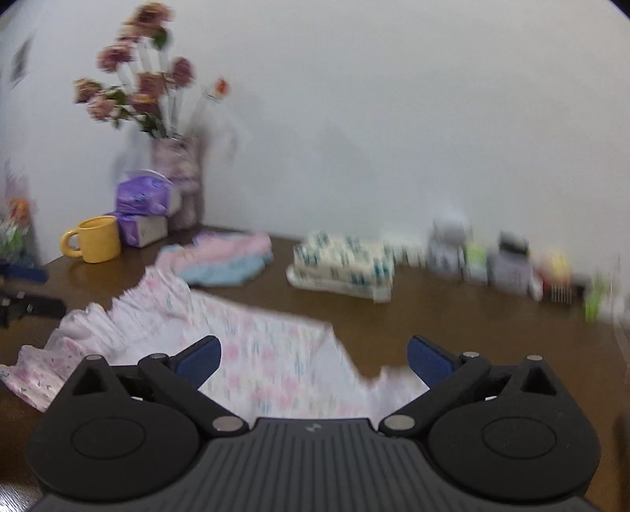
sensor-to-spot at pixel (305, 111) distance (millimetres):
610
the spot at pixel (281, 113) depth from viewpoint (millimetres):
625
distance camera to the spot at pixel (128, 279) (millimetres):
441
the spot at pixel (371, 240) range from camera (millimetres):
681
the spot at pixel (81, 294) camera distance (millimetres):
372
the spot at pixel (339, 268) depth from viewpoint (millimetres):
465
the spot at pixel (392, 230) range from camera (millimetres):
657
